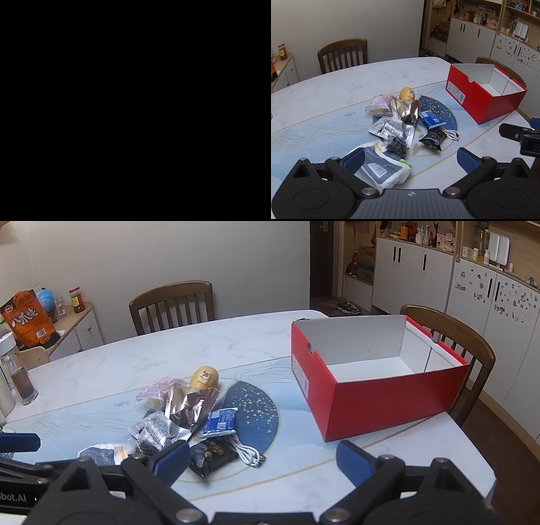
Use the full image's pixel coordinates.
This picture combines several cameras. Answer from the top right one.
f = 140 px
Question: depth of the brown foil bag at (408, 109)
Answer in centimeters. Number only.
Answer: 37.4

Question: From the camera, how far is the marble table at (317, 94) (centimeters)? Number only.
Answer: 48.4

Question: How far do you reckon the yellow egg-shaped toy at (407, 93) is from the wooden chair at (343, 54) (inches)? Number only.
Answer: 39.2

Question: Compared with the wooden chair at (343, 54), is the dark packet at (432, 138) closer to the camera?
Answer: yes

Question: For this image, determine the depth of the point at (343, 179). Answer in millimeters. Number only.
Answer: 66

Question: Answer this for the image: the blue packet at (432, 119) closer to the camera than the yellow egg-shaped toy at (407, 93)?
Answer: yes

